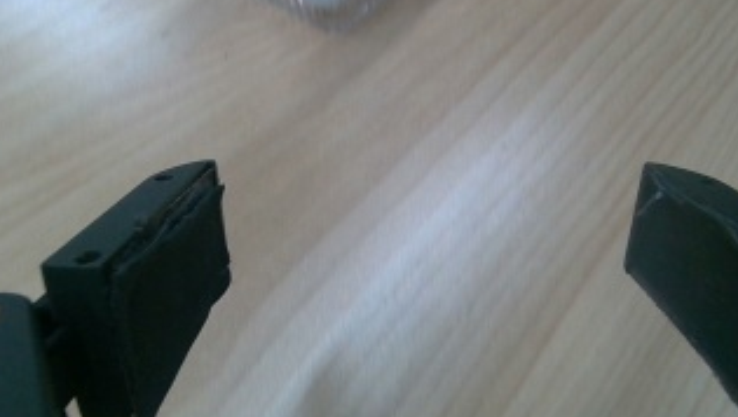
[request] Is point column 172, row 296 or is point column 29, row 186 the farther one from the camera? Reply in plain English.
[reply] The farther one is point column 29, row 186.
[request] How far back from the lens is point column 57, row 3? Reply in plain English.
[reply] Estimated at 23.9cm.
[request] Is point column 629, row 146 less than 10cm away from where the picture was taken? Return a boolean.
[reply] False
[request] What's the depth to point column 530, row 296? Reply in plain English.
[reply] Around 15.6cm.
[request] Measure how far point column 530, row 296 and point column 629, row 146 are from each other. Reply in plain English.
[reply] Looks like 7.1cm.
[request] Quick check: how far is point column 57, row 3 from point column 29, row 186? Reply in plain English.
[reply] 10.2cm
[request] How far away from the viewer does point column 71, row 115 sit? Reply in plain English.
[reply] Around 20.5cm.
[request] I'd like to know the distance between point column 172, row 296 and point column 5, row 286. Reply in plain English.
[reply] Looks like 12.6cm.
